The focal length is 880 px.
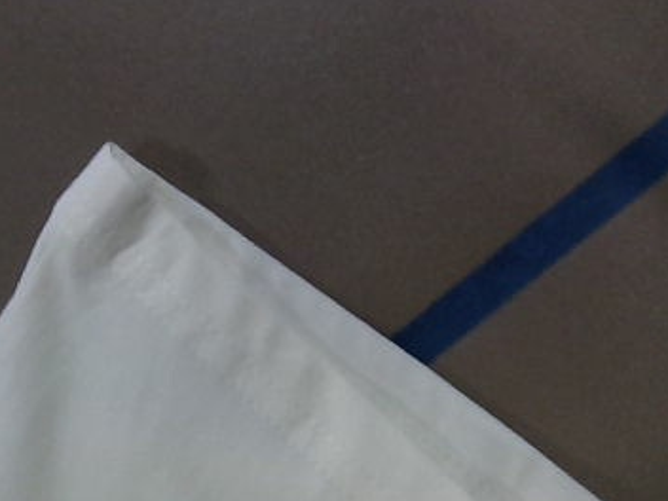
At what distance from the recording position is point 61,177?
0.677 feet

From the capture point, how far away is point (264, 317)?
197 mm

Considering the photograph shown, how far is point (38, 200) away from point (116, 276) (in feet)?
0.091

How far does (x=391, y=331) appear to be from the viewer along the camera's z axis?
197mm

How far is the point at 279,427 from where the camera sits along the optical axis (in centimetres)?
19.7

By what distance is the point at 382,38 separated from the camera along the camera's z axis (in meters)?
0.199

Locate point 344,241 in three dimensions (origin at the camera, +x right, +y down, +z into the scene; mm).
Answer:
(2, -2, 199)

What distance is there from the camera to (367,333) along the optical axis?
0.642 ft

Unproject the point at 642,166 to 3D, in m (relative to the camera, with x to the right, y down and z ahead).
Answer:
(0.065, -0.018, 0.193)

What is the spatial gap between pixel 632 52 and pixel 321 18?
6.7 cm

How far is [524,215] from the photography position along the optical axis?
195mm

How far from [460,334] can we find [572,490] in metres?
0.040

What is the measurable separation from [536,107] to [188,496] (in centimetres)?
11.6

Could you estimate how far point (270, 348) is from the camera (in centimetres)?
19.7

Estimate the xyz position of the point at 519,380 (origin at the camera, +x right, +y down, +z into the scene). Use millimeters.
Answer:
(40, 29, 195)

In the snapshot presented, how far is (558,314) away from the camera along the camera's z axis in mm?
194

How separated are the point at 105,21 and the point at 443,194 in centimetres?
8.9

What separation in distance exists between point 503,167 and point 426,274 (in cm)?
2.8
